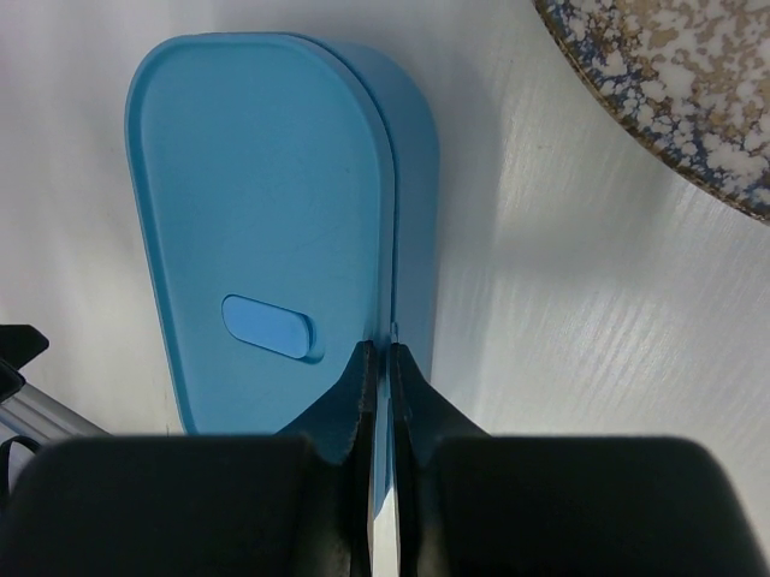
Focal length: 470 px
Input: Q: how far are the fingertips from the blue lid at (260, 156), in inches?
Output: Distance is 3 in.
